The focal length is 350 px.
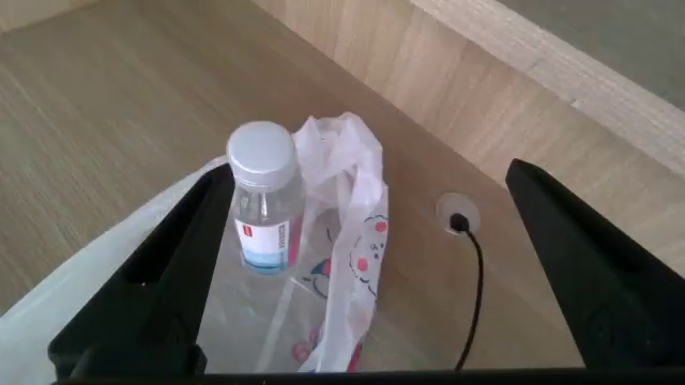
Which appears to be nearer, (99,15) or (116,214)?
(116,214)

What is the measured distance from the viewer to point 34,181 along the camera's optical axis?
0.939ft

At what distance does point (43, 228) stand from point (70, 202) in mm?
26

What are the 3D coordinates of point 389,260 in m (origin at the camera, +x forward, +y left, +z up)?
(0.365, -0.053, -0.076)

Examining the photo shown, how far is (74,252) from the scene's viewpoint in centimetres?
26.5

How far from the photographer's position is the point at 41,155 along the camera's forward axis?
29.8 centimetres

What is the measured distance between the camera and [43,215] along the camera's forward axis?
27.3 cm

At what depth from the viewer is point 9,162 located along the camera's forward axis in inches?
11.46

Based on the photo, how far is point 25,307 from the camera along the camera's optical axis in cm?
24.0

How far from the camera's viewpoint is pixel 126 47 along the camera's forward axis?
372mm

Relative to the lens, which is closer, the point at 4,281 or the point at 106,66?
the point at 4,281

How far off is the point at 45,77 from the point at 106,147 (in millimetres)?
110

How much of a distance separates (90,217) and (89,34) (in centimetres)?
22.3

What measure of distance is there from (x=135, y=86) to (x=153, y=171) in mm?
107

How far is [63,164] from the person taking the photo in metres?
0.297

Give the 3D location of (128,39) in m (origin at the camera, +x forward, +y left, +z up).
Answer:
(0.378, 0.231, 0.164)

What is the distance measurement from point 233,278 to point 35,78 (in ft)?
0.904

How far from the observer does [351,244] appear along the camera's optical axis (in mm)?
302

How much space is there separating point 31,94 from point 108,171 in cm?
12.1

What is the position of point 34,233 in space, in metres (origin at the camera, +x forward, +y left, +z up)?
(0.266, 0.237, -0.036)

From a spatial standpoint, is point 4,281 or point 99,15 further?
point 99,15
